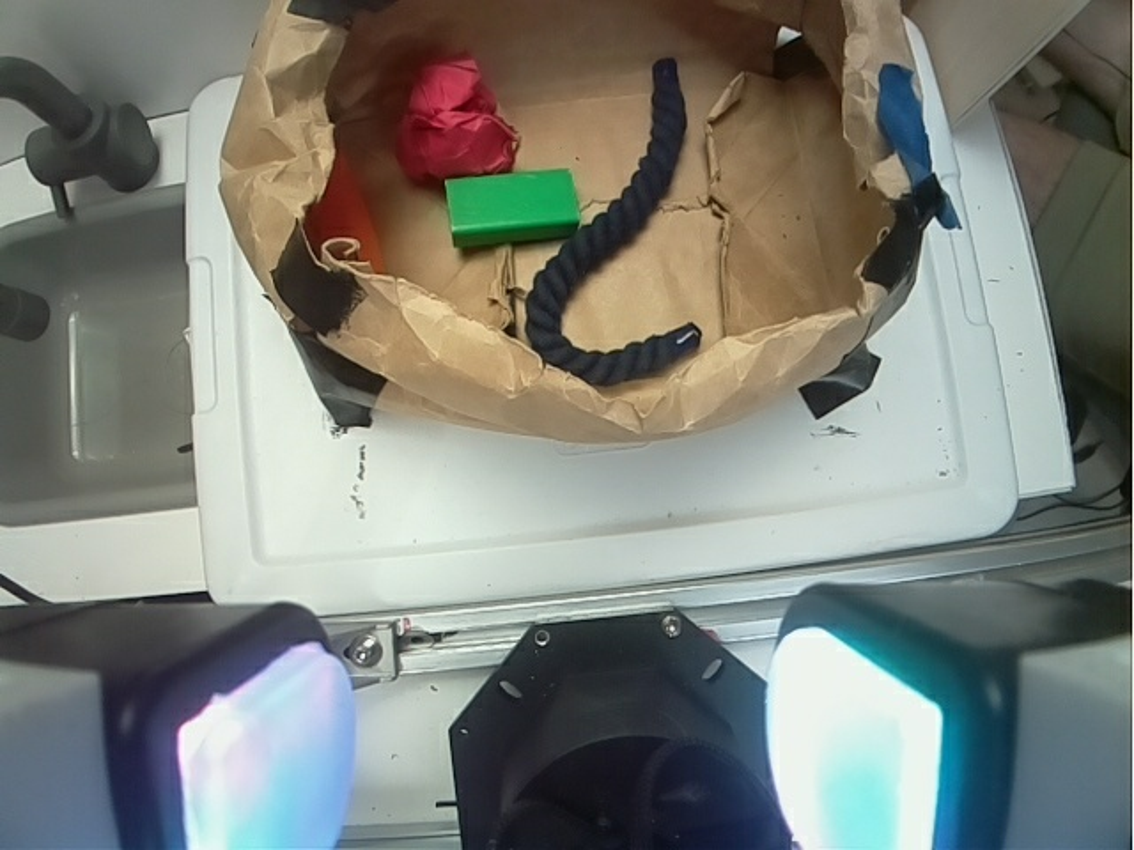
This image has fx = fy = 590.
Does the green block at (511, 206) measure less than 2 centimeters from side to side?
nope
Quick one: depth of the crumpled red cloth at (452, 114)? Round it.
approx. 25 centimeters
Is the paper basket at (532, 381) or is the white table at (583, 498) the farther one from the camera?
the white table
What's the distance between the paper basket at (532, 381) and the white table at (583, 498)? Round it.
approx. 13 centimeters
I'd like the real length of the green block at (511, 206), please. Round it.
approx. 6 centimeters
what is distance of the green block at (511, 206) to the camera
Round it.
approx. 27 centimeters
